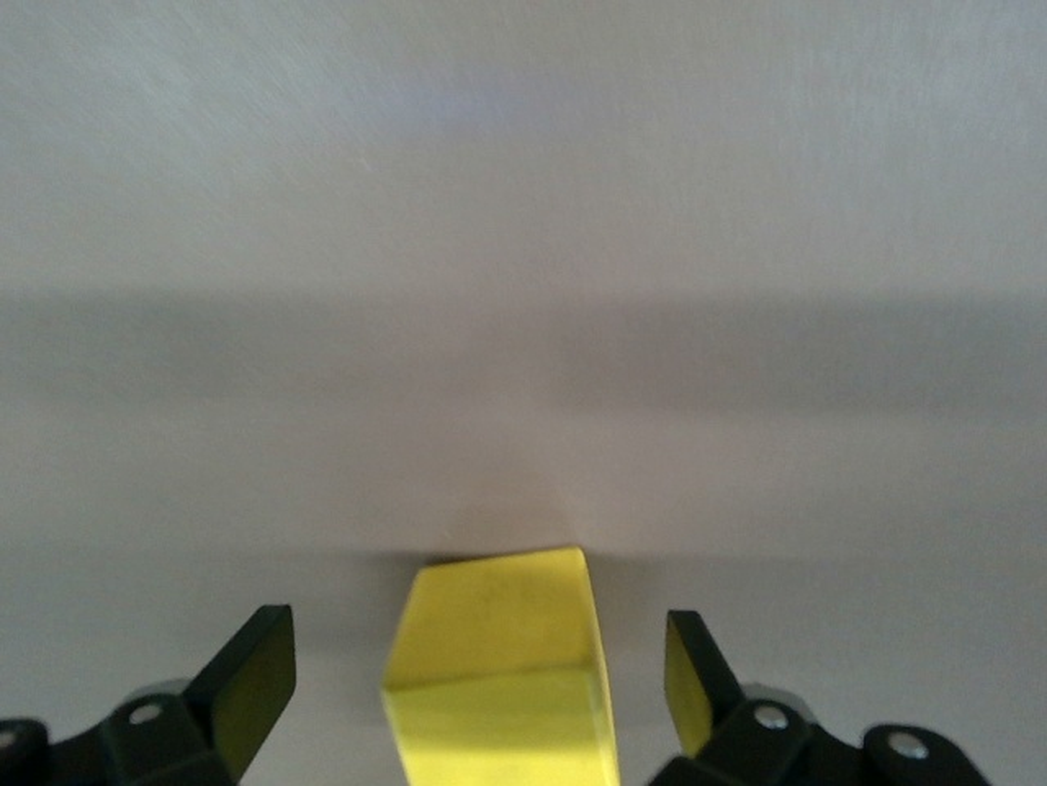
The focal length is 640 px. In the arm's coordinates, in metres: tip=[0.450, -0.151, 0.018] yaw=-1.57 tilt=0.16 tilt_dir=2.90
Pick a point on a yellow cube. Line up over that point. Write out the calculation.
Yellow cube: at (499, 672)
Spot straight below the gripper: (485, 626)
Error right in the image ≈ 0.005 m
Error up in the image ≈ 0.004 m
Image right, in the arm's axes = (cos(yaw), sin(yaw)) = (cos(-1.57), sin(-1.57)) = (0.001, -1.000)
Image up, in the arm's axes = (-sin(yaw), cos(yaw)) = (1.000, 0.001)
Move = error right × image right + error up × image up = 0.005 × (0.001, -1.000) + 0.004 × (1.000, 0.001) = (0.004, -0.005) m
Target = tip + move = (0.450, -0.151) + (0.004, -0.005) = (0.454, -0.156) m
Distance to move = √(0.004² + (-0.005)²) = 0.006 m
Lined up before the move (within 0.02 m)? 0.006 < 0.02, so yes
